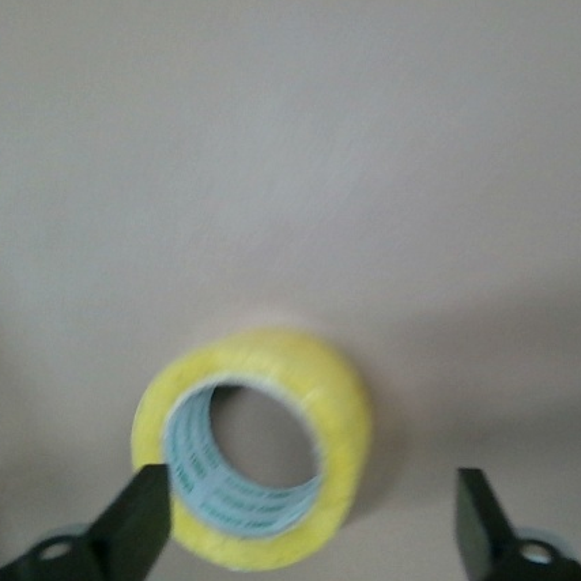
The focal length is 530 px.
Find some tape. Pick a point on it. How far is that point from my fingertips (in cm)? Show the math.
Where the fingertips would meet: at (318, 483), depth ~ 16.4 cm
Tape: at (236, 521), depth ~ 26.7 cm
Ahead = object depth - fingertip depth = 26.7 - 16.4 = 10.3 cm
Right of the fingertips ~ -4.9 cm
Down from the fingertips ~ 5.7 cm
Distance = sqrt(ahead**2 + right**2 + down**2) = sqrt(10.3**2 + (-4.9)**2 + 5.7**2) = 12.8 cm
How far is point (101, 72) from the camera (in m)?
0.304
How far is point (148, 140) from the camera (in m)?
0.302
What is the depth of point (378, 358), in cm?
28.7
